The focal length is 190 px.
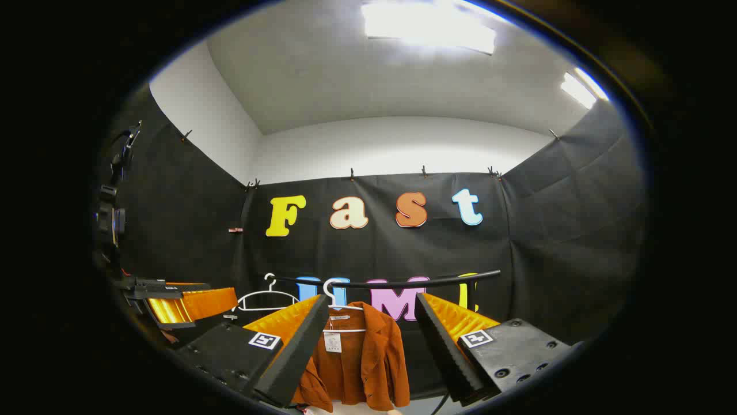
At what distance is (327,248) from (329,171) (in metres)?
0.972

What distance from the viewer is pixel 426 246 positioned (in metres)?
0.990

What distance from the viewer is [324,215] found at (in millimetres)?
1115

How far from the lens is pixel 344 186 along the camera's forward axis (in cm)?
121.3

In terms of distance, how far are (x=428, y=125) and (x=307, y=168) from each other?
5.212 feet

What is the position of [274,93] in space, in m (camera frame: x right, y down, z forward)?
(-1.095, -1.547, 1.525)

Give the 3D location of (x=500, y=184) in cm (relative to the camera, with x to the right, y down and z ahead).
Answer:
(106.6, -21.7, 118.0)

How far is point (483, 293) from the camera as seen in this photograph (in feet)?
2.710

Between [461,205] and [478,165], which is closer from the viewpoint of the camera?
[461,205]

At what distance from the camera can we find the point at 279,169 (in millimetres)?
1764

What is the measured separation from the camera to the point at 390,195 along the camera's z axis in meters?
1.164

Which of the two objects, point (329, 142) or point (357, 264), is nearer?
point (357, 264)

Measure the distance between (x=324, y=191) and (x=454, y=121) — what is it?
2.119 m

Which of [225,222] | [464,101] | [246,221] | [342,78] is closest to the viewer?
[225,222]

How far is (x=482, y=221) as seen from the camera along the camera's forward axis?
3.420ft

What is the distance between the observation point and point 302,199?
117.8cm

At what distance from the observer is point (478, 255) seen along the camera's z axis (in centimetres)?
94.0

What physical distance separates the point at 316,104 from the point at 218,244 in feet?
6.496

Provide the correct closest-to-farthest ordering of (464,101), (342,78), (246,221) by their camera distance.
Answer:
(246,221), (342,78), (464,101)

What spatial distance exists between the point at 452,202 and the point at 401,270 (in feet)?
1.958

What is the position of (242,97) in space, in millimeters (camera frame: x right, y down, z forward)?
(-1534, -1552, 1422)

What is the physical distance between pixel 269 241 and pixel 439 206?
3.675 ft

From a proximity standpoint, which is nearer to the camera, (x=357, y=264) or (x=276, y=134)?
(x=357, y=264)
